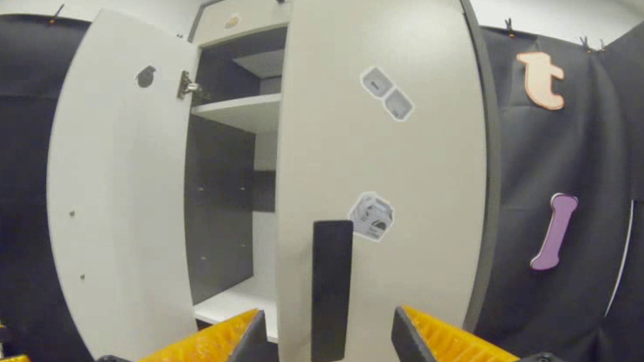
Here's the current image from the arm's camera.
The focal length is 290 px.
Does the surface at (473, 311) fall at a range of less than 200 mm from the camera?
no
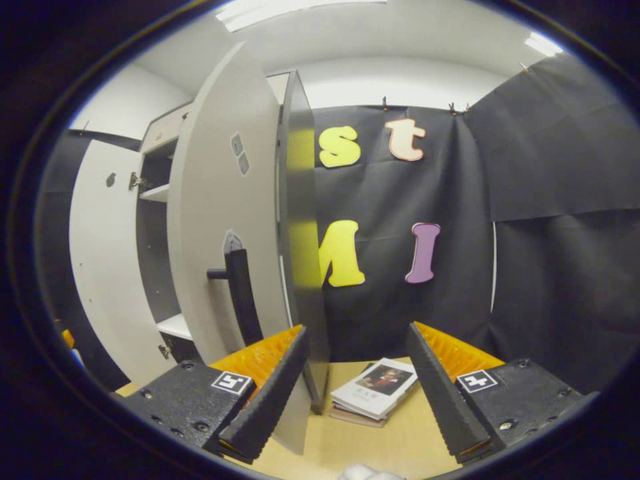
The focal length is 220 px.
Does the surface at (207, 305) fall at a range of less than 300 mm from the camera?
yes
